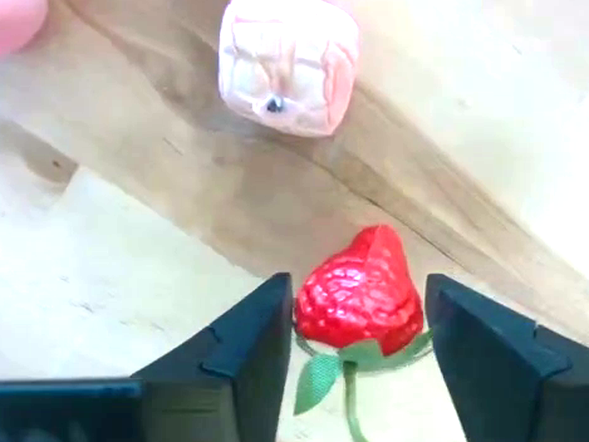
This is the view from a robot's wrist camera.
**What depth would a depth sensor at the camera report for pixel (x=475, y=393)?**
7.8 centimeters

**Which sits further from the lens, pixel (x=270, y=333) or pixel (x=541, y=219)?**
Pixel (x=541, y=219)

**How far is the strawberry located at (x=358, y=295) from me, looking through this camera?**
9.2 centimeters

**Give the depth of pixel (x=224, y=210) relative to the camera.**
11.0 centimeters

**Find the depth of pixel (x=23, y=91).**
10.4 centimeters

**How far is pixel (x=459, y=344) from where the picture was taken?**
8.4 centimeters

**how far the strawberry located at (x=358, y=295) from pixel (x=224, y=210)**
4.3 centimeters

